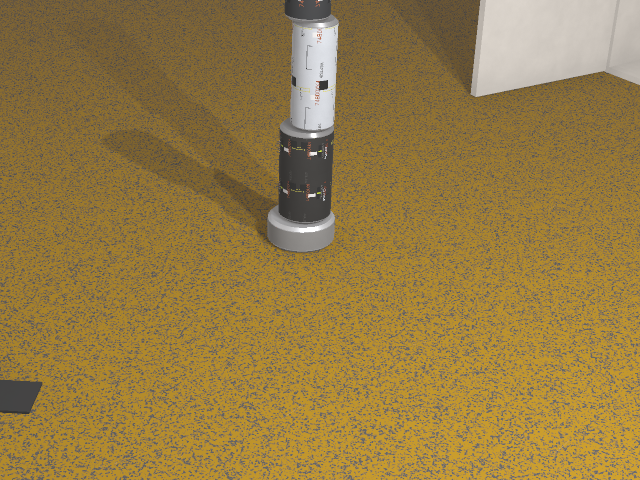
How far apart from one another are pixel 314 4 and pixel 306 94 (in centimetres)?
10.8

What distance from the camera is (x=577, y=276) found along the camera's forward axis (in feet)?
4.491

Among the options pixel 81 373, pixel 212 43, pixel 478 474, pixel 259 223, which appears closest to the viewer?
pixel 478 474

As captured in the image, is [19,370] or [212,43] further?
[212,43]

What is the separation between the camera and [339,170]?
5.314ft

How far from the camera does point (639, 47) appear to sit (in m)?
2.059

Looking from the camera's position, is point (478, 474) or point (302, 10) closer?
point (478, 474)

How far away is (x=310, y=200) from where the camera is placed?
1.371 m

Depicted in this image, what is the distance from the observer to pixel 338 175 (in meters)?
1.605

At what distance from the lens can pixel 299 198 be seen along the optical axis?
4.494 ft

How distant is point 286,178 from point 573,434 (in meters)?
0.478

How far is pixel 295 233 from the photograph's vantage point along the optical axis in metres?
1.381

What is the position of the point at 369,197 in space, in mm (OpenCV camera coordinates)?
(68, -59, 1544)

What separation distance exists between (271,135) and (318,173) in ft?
1.259

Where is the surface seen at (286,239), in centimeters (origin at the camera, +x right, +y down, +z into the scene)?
(-4.2, -0.1, 138.9)

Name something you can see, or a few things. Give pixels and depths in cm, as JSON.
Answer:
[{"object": "can", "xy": [299, 233], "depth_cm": 138.1}]

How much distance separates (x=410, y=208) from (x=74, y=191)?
1.506 feet

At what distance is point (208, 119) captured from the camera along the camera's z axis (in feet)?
5.821
